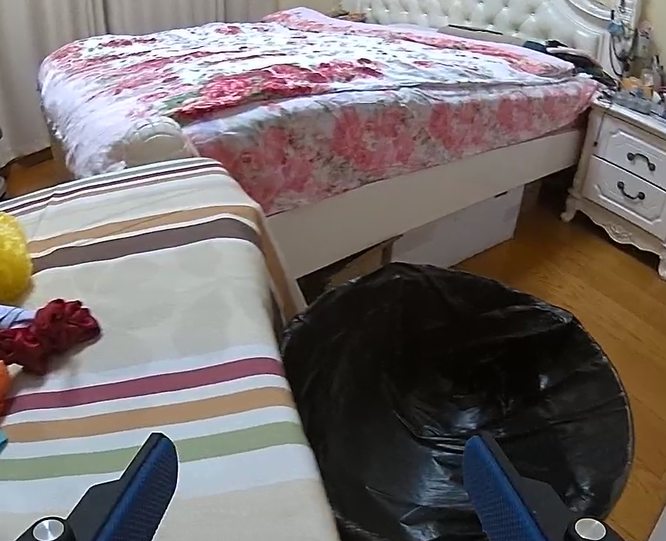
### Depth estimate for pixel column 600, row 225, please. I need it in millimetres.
1598 millimetres

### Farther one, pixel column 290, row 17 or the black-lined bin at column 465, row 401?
pixel column 290, row 17

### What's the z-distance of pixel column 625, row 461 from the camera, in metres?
0.231 metres

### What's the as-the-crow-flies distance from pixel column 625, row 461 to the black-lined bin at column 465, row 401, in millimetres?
201 millimetres

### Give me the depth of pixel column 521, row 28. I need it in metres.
1.835 metres

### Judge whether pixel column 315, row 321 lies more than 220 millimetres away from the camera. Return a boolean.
true

